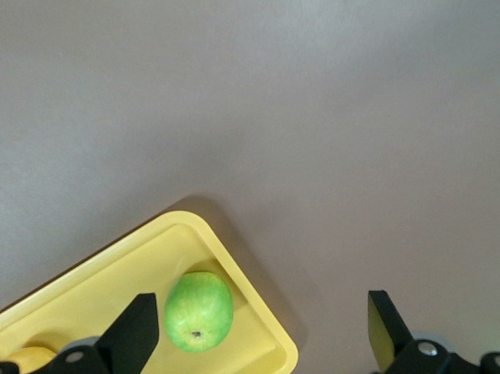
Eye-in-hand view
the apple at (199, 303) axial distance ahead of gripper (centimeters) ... 19.8
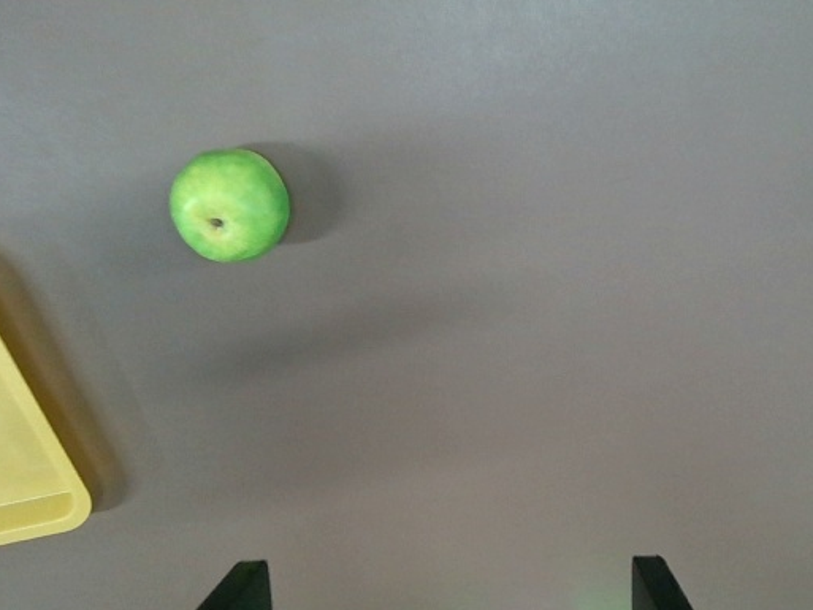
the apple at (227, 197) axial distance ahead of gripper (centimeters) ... 26.3
